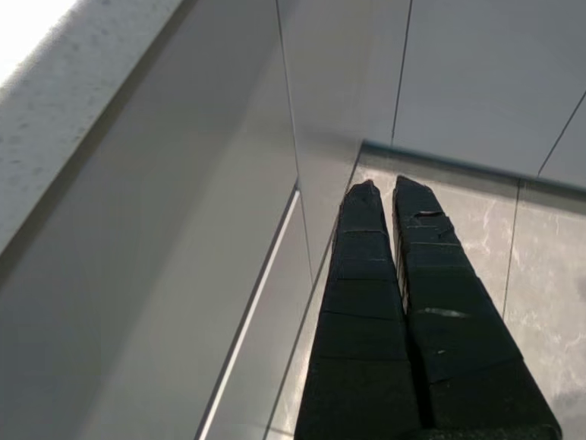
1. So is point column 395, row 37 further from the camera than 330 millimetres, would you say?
Yes.
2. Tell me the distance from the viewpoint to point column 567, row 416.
Around 807 millimetres.
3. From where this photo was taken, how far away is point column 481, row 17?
Around 703 millimetres.
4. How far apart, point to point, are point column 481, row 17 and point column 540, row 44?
Around 99 millimetres.
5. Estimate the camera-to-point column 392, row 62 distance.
Around 823 millimetres.
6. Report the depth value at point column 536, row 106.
Around 797 millimetres.
